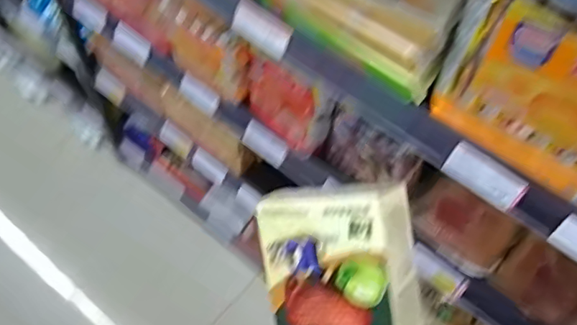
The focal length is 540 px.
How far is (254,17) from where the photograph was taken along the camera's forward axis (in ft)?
2.567

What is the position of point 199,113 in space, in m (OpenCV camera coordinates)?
(-0.200, -0.109, 1.214)

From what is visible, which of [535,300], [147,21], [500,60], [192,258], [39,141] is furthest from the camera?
[39,141]

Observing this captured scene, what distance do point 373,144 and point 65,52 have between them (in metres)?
1.003

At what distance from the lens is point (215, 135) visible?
1.212m

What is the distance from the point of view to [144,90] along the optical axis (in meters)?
1.263

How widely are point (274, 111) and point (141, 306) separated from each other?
903mm

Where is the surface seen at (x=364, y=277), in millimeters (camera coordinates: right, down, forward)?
(58, 88, 413)

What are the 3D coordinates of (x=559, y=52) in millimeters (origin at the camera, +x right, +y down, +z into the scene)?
(261, -106, 528)

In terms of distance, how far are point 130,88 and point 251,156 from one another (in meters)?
0.360

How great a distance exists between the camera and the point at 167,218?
1.618m

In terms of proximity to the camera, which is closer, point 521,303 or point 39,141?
point 521,303

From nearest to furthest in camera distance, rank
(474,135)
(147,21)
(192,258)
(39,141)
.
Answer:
(474,135) < (147,21) < (192,258) < (39,141)

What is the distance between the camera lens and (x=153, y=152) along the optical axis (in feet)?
5.446

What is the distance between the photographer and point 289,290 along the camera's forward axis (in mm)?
451

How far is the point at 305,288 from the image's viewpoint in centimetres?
44.1

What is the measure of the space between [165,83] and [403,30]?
0.704m

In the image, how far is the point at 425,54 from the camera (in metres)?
0.637

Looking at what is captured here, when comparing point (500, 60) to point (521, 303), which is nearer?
point (500, 60)

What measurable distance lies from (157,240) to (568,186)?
1.246 m

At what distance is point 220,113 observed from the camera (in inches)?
42.32

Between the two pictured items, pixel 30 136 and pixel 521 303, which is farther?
pixel 30 136

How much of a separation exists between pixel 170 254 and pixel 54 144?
27.91 inches
